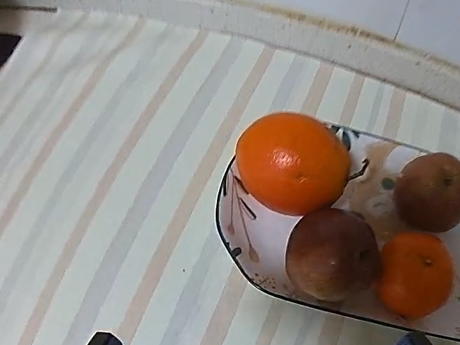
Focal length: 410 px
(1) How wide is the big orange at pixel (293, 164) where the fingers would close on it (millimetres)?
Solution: 78 mm
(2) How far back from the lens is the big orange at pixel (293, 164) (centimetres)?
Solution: 26.3 cm
